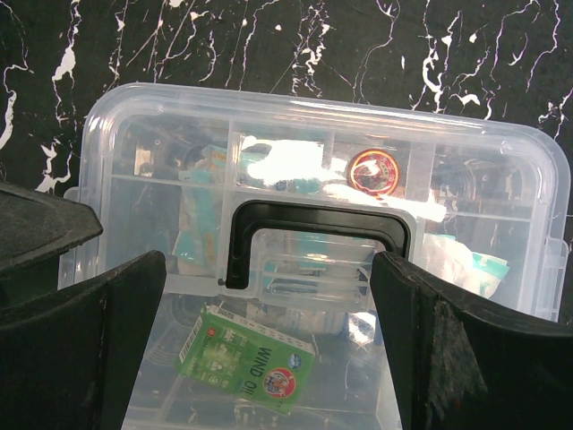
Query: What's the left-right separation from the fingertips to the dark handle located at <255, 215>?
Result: left: 5 millimeters
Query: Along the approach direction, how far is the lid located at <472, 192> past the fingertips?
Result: 25 millimeters
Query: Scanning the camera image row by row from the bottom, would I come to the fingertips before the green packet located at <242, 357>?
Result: no
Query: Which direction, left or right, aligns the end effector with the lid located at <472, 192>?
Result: right
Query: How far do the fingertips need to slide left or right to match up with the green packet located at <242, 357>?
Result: left: 13 millimeters
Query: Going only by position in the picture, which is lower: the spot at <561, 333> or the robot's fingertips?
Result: the spot at <561, 333>
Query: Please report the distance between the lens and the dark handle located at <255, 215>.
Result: 152 millimeters
